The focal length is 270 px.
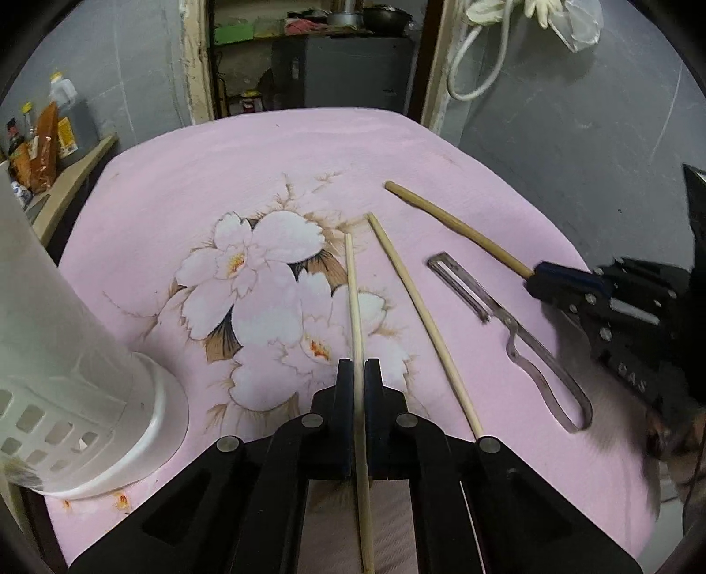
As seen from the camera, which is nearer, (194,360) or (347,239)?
(194,360)

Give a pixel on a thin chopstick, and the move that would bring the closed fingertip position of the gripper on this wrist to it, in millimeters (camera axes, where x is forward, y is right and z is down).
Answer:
(354, 300), offset (18, 0, -33)

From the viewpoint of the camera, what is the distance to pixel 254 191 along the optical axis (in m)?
0.193

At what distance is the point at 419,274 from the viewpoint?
163 mm

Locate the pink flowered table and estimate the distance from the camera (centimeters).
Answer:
(265, 177), 20.6 centimeters

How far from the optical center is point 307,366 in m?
0.121

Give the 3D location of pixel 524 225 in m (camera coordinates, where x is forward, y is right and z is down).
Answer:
(0.200, 0.150, -0.064)

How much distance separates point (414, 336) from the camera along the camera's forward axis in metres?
0.140

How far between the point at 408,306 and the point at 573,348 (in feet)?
0.402

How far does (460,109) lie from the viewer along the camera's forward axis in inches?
27.45

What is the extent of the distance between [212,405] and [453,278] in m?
0.153

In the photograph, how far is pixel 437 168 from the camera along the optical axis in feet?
0.788

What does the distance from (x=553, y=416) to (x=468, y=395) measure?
60 millimetres

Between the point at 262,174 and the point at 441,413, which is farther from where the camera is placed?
the point at 262,174

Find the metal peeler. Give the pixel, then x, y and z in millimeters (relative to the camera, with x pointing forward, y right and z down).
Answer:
(512,325), at (145, 96, 17)

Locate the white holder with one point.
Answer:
[66, 353]

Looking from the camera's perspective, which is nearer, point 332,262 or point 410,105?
point 332,262

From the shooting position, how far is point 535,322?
0.482 ft

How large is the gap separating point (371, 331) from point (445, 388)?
0.048 m

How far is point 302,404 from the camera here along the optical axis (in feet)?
0.362

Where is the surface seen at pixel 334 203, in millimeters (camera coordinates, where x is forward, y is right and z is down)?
(195, -15, -71)
